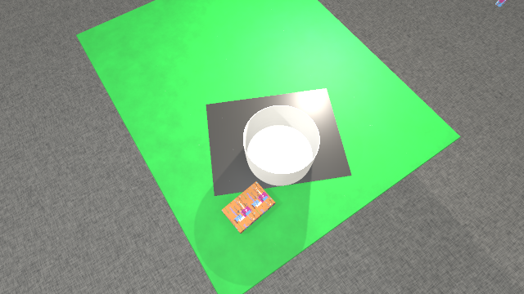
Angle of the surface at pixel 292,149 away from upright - 90°
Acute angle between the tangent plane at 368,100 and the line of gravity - 90°
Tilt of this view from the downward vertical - 25°
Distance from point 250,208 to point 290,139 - 27 cm
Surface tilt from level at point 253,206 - 0°
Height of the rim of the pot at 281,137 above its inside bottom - 12 cm
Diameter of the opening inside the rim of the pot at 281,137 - 22 cm
